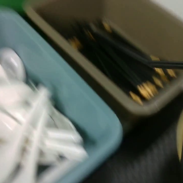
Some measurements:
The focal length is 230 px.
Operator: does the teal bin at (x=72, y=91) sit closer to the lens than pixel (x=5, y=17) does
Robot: Yes
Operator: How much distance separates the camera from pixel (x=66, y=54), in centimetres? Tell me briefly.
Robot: The depth of pixel (x=66, y=54) is 37.6 centimetres.
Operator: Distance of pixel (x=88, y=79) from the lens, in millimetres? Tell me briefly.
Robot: The range from the camera to pixel (x=88, y=79) is 362 millimetres.
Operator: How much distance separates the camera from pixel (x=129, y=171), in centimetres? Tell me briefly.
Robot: Along the camera's viewing axis, pixel (x=129, y=171) is 34.4 centimetres out.
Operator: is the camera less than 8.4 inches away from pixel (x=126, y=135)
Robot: No
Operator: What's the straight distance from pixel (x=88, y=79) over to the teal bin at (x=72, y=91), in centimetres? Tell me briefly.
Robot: The estimated distance from the teal bin at (x=72, y=91) to pixel (x=88, y=79) is 3.7 centimetres.
